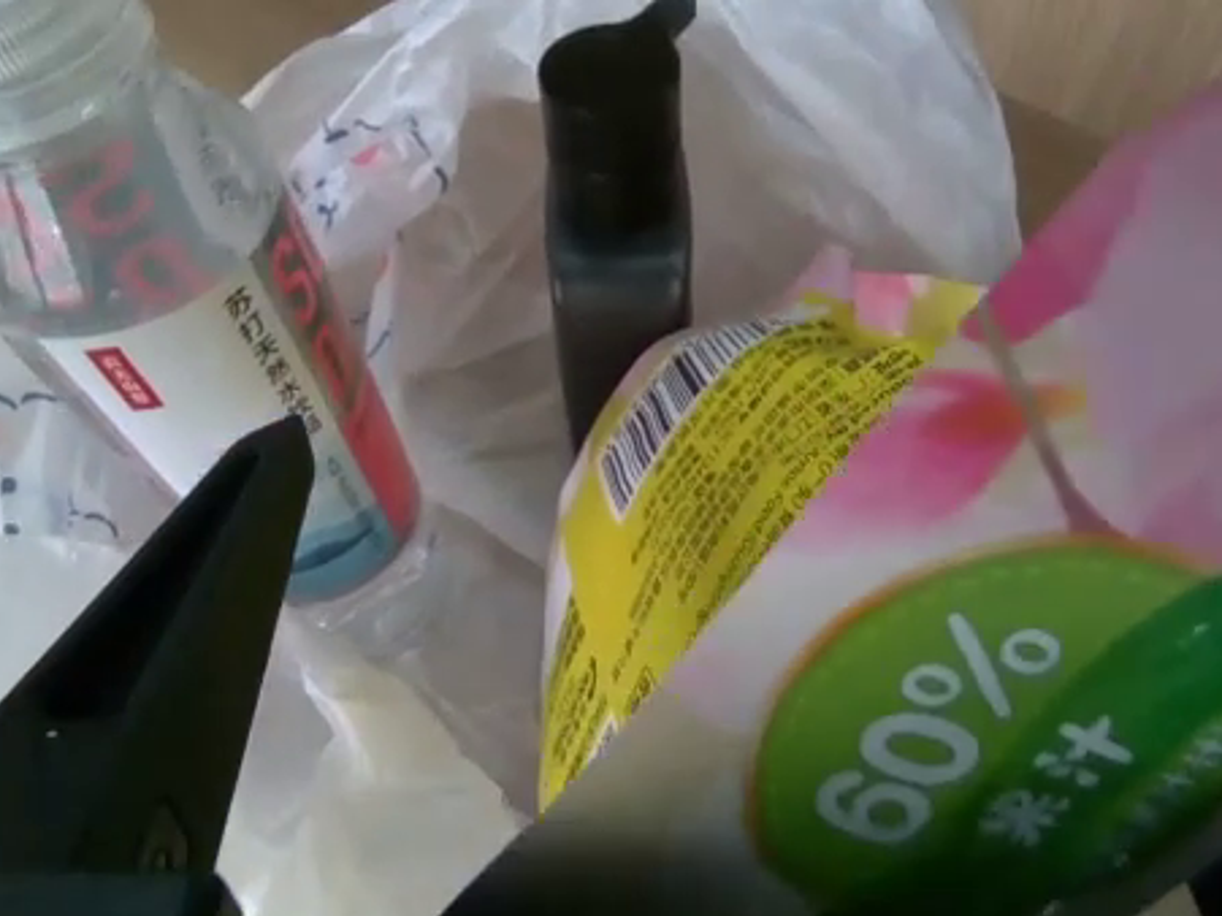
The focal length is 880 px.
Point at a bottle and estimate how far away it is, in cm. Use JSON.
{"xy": [128, 247], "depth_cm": 13.0}
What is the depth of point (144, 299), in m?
0.134
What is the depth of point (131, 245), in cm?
13.0
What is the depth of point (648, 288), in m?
0.177
